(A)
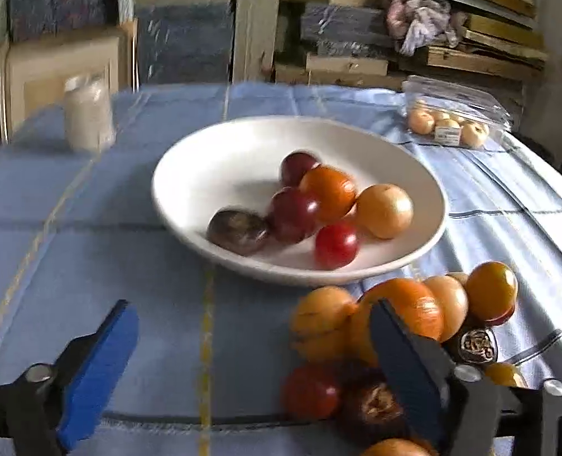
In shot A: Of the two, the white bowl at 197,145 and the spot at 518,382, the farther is the white bowl at 197,145.
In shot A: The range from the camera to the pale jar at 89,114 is 0.346 m.
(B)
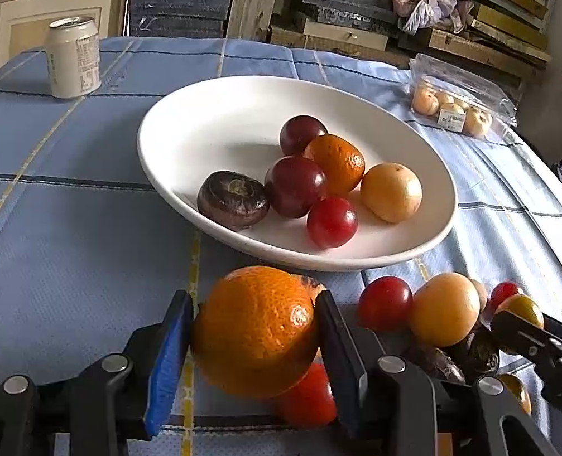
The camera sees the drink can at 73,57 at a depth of 0.283 m.
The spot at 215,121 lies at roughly 0.301 m from the camera.
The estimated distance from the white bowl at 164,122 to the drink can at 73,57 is 0.161 m.
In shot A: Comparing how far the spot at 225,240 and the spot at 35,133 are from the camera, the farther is the spot at 35,133.
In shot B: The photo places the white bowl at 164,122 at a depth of 0.257 m.
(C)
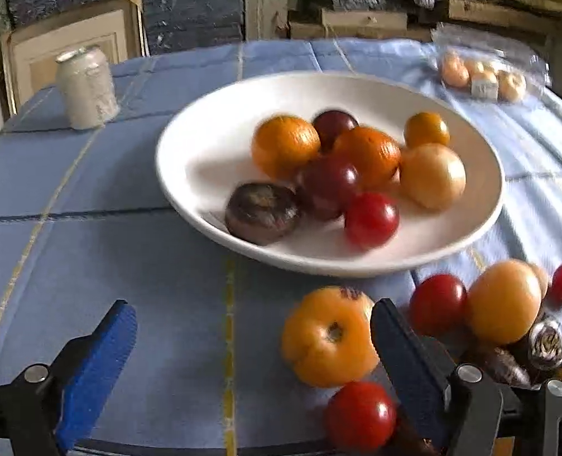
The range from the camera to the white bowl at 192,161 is 0.247 m.
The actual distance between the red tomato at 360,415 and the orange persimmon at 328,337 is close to 0.035 m.
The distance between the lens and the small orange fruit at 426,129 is 0.241 m.
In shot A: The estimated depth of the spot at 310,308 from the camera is 0.176 m.
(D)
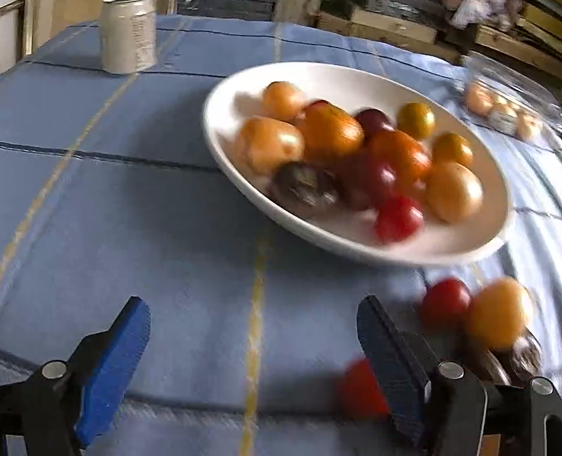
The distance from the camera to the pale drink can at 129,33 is 0.293 m.
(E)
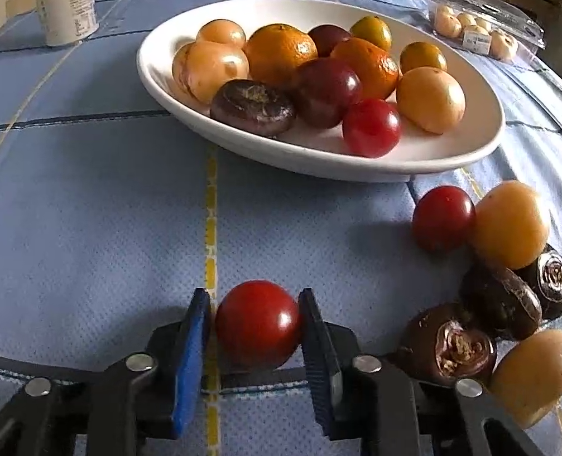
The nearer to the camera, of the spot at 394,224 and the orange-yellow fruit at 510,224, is the orange-yellow fruit at 510,224.
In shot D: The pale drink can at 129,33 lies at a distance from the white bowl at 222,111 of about 0.168 m.
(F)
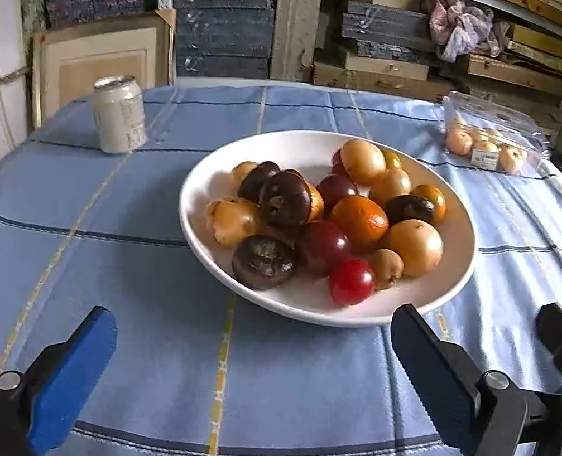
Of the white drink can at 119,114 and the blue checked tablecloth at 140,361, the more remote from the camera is the white drink can.
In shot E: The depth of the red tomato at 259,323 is 0.101 m.
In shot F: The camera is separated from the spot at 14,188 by 0.310 m.
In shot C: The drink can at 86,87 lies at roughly 0.301 m from the camera.
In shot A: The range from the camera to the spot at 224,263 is 0.209 m.
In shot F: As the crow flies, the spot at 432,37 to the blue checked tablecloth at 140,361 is 1.405 m.
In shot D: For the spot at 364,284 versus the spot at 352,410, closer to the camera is the spot at 352,410.
